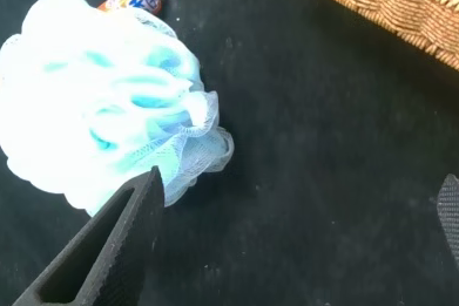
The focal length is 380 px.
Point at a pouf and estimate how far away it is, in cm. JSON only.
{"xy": [99, 95], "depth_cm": 20.4}
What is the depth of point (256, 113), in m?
0.286
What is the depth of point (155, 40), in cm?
22.2
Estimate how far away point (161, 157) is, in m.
0.224
